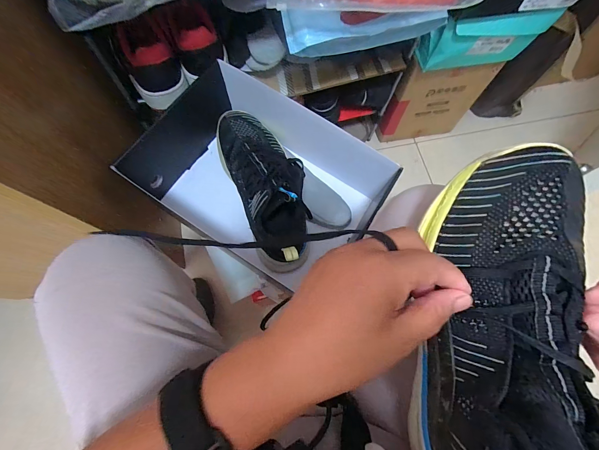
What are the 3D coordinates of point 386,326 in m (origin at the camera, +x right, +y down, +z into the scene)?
(0.047, 0.055, 0.154)

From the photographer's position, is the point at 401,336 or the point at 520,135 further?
the point at 520,135

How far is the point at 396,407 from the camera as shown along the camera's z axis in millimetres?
287

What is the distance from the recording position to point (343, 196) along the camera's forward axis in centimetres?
51.3

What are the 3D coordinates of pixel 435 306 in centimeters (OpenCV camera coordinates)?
(8.3, 4.9, 17.4)

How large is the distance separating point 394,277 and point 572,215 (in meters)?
0.140

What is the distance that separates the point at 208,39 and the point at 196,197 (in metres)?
0.265

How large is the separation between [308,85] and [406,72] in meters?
0.222

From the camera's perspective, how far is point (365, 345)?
0.151 metres

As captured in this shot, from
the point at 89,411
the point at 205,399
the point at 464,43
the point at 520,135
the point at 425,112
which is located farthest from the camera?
the point at 520,135

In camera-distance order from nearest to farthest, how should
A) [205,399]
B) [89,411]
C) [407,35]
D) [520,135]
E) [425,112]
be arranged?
[205,399] → [89,411] → [407,35] → [425,112] → [520,135]

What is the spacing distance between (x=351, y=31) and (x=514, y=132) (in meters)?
0.752

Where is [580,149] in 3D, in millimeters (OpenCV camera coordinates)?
(937, -250, 953)

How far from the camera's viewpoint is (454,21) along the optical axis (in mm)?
486

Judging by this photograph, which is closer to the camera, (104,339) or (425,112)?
(104,339)

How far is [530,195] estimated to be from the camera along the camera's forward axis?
19.1 cm

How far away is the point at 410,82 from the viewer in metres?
0.632

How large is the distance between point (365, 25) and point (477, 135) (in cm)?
63.6

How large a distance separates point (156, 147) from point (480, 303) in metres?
0.488

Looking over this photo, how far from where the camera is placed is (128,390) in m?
0.235

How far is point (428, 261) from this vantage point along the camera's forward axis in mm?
170

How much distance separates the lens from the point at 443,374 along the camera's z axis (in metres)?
0.199

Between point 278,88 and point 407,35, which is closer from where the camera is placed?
point 407,35
